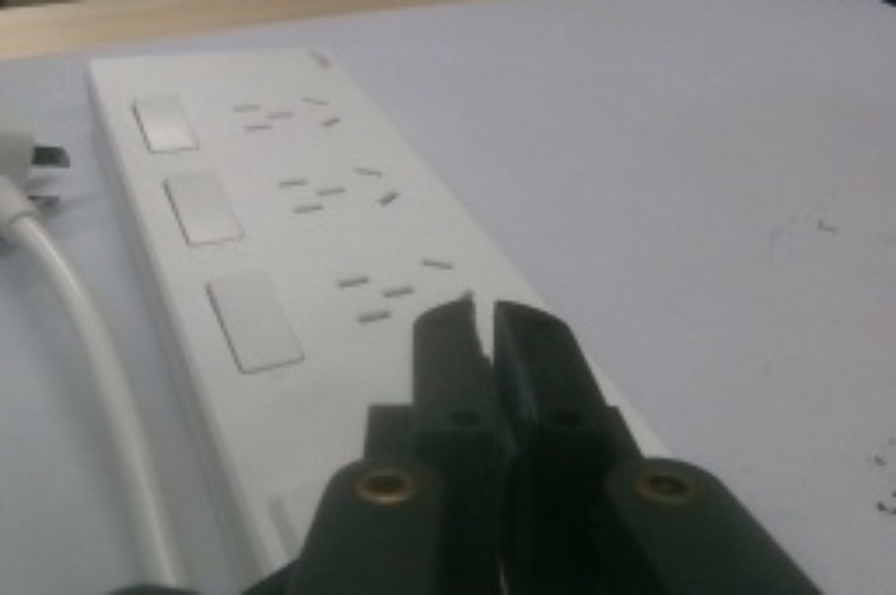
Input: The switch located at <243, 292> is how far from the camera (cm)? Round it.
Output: 18
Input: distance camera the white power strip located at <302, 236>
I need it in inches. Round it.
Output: 8
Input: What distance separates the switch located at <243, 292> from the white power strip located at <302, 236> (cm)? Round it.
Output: 3
